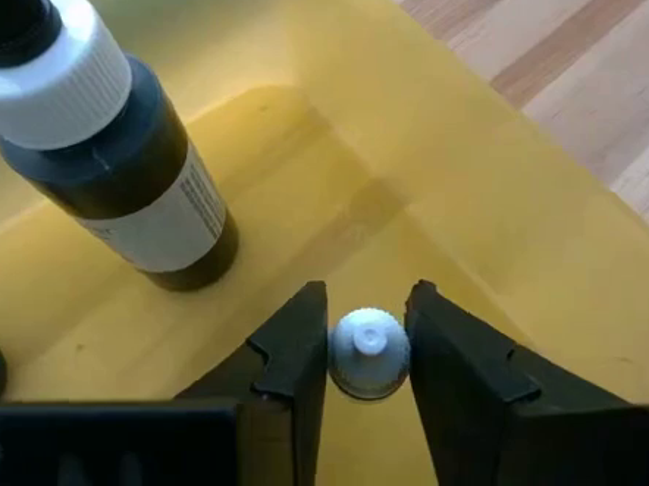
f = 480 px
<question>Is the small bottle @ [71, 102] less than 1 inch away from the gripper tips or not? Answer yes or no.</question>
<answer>no</answer>
